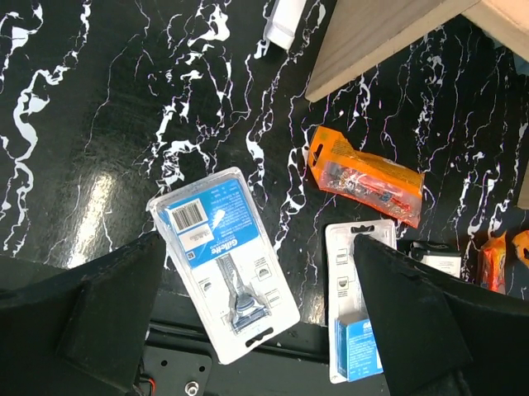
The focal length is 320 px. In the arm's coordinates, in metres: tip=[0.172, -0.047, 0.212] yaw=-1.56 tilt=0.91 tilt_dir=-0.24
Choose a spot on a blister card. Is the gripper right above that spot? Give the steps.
Blister card: pixel (208, 222)
Going straight down, the gripper lands at: (207, 219)
Gap right in the image ~ 0.001 m
Gap up in the image ~ -0.002 m
Image right, in the arm's axes = (cos(yaw), sin(yaw)) = (cos(-1.56), sin(-1.56)) = (0.011, -1.000)
Image up, in the arm's axes = (-sin(yaw), cos(yaw)) = (1.000, 0.011)
Move = gap right * image right + gap up * image up = 0.001 * (0.011, -1.000) + (-0.002) * (1.000, 0.011) = (-0.002, -0.001) m
New position = tip + move = (0.172, -0.047) + (-0.002, -0.001) = (0.170, -0.048) m
Distance to move = sqrt((-0.002)**2 + (-0.001)**2) = 0.002 m
Lined up (within 0.02 m)? 0.002 < 0.02, so yes
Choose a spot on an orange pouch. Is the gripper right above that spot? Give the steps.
Orange pouch: pixel (369, 179)
Going straight down, the gripper lands at: (207, 219)
Gap right in the image ~ 0.188 m
Gap up in the image ~ 0.048 m
Image right, in the arm's axes = (cos(yaw), sin(yaw)) = (cos(-1.56), sin(-1.56)) = (0.011, -1.000)
Image up, in the arm's axes = (-sin(yaw), cos(yaw)) = (1.000, 0.011)
Move = gap right * image right + gap up * image up = 0.188 * (0.011, -1.000) + 0.048 * (1.000, 0.011) = (0.050, -0.187) m
New position = tip + move = (0.172, -0.047) + (0.050, -0.187) = (0.222, -0.234) m
Distance to move = sqrt(0.050**2 + (-0.187)**2) = 0.194 m
Lined up (within 0.02 m)? 0.194 >= 0.02, so no
